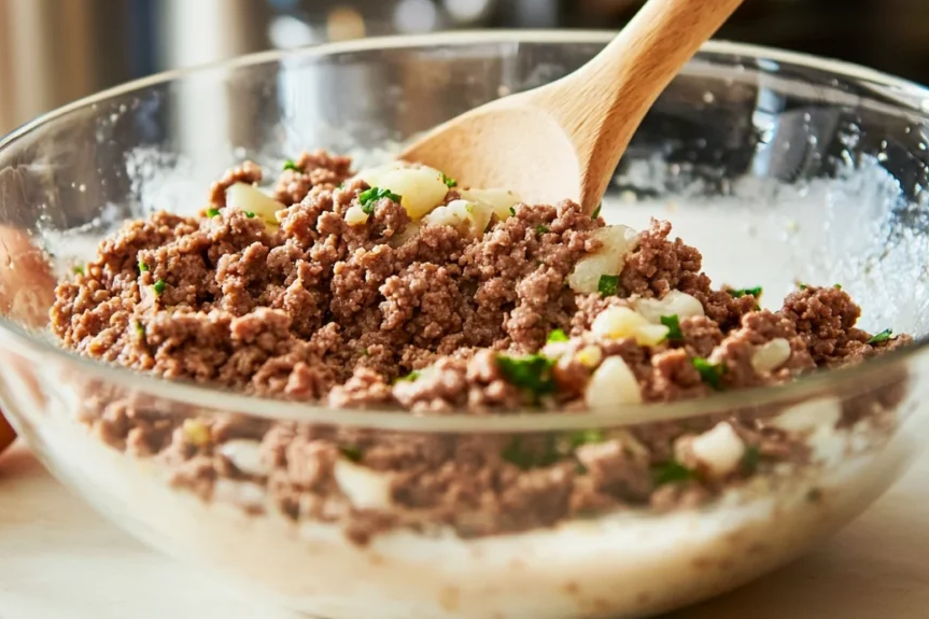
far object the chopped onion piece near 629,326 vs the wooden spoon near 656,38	The wooden spoon.
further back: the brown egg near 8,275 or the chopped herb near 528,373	The brown egg.
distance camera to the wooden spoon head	64.0 cm.
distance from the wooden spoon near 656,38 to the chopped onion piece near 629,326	13.1 cm.
